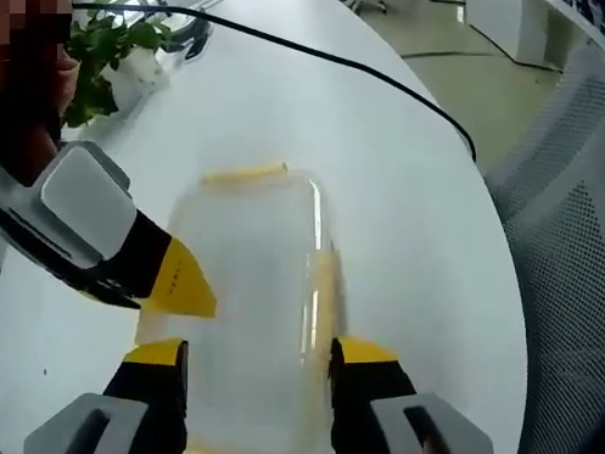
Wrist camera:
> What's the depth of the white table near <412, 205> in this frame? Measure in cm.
roughly 20.5 cm
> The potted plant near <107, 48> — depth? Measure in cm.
roughly 30.3 cm
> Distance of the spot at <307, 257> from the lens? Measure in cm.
roughly 20.6 cm
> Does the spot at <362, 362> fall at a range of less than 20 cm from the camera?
yep
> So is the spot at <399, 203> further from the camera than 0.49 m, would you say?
nope
